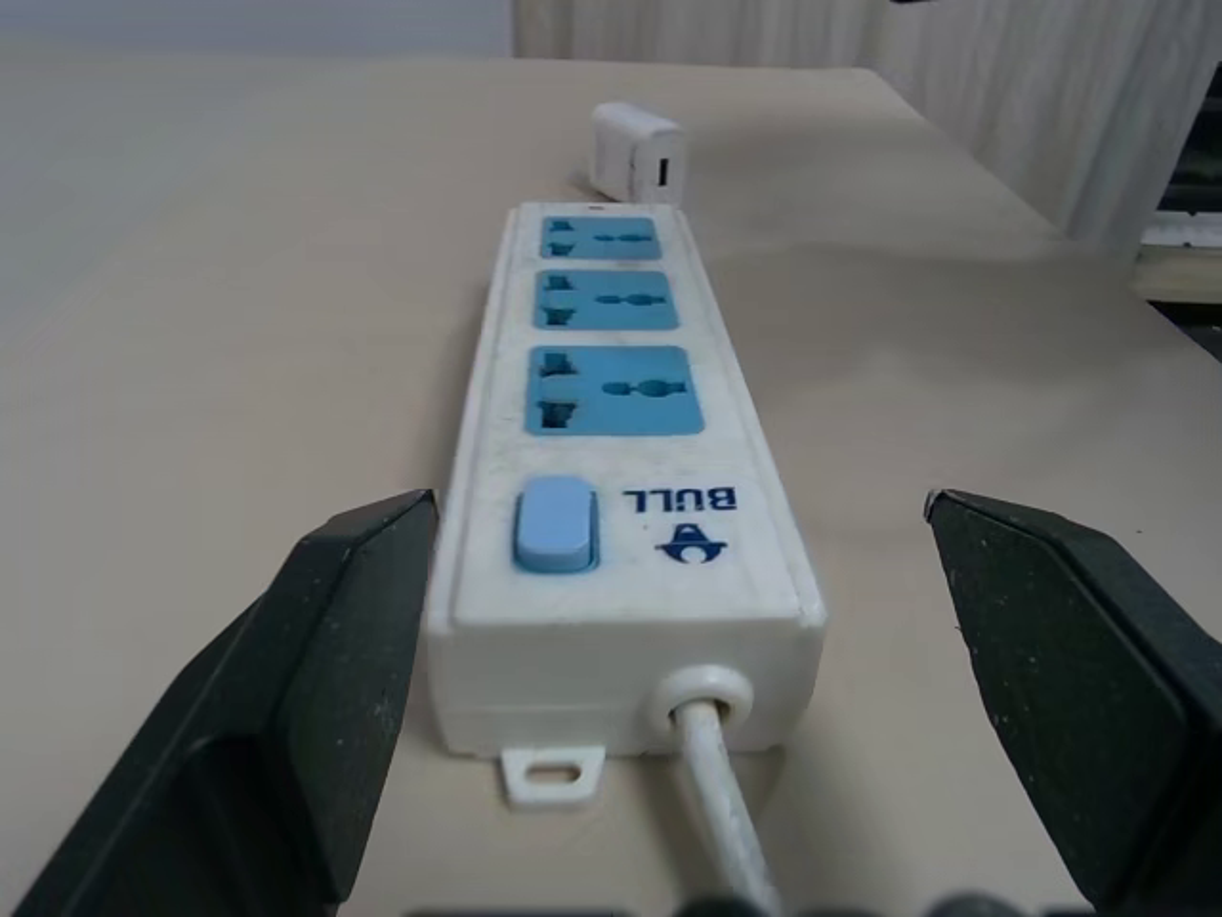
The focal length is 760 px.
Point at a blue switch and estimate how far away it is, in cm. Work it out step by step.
Pixel: (558, 507)
Edges: (516, 524), (596, 524)
Span in pixels = 596 - 516 = 80 px
Actual span ≈ 1.2 cm
Depth = focal length · actual span / span in pixels = 760 · 1.2 / 80 = 11.4 cm
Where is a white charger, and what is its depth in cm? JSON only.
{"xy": [638, 157], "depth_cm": 29.8}
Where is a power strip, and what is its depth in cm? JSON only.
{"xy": [621, 568], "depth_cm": 11.0}
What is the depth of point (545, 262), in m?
0.20
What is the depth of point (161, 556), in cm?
15.4
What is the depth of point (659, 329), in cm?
16.9
